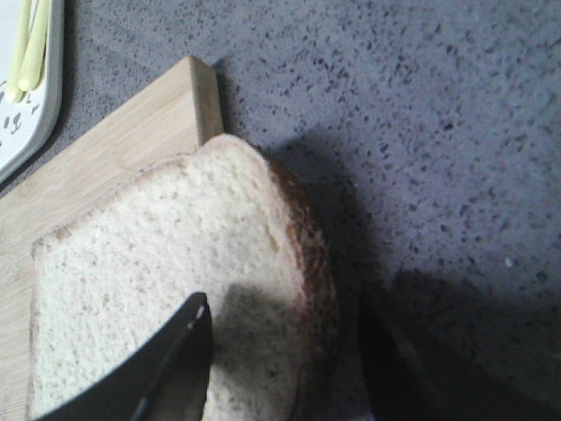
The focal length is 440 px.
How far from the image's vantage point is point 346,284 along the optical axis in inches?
5.56

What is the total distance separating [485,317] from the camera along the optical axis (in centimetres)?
11.5

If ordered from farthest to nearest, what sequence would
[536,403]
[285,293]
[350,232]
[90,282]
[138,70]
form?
[138,70]
[90,282]
[350,232]
[285,293]
[536,403]

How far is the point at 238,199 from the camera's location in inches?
5.25

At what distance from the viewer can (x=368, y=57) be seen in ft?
0.518

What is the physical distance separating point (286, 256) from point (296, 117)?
0.072 m

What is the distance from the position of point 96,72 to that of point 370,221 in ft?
0.735

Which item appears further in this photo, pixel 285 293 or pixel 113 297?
pixel 113 297

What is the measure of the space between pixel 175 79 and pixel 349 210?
0.105 m

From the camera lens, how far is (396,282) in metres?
0.132

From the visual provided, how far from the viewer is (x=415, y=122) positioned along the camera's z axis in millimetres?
140

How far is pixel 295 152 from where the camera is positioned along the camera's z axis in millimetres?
167

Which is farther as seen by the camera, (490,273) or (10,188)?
(10,188)

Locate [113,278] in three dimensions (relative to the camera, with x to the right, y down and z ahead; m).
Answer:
(-0.061, 0.025, 0.162)

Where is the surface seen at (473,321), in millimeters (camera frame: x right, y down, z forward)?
(50, 29, 117)

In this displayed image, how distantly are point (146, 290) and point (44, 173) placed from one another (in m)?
0.149

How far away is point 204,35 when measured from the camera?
22.2 cm

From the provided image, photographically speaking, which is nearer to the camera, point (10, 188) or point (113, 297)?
point (113, 297)

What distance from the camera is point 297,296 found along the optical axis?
0.372 ft

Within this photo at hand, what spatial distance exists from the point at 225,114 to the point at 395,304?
0.126 metres

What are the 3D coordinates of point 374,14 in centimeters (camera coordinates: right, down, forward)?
(3.5, -7.2, 16.1)

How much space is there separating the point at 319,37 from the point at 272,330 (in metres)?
0.118

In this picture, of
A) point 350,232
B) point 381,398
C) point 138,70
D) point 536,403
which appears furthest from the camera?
point 138,70
